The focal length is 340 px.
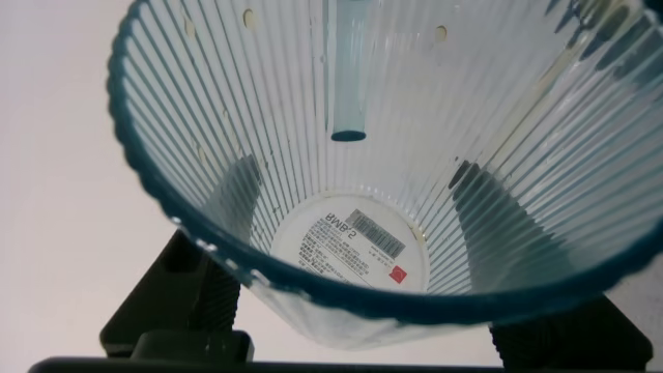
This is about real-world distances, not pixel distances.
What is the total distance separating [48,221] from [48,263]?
0.155 feet

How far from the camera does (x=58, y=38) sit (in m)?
0.395

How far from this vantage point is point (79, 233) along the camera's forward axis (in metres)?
0.366

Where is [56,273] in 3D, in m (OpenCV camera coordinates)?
(-0.297, 0.097, 0.366)

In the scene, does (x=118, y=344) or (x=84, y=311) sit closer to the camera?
(x=118, y=344)

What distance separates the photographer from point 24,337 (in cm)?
36.6

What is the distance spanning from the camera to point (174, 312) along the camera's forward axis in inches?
2.78

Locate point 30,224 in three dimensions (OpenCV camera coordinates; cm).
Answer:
(-33.5, 4.4, 37.6)

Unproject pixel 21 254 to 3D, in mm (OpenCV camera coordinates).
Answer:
(-344, 78, 375)

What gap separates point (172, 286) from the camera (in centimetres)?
7.6

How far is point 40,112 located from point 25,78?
5.0cm

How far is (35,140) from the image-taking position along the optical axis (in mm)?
385

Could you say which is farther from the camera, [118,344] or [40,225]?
[40,225]

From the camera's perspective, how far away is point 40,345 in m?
0.362

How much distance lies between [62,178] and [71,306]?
14.2 cm

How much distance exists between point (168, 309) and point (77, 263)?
0.382 meters

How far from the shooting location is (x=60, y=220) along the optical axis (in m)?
0.371

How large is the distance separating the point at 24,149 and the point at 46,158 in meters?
0.032

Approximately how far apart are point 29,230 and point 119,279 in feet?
0.415

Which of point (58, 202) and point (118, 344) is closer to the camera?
point (118, 344)

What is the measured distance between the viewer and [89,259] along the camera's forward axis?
1.190 feet
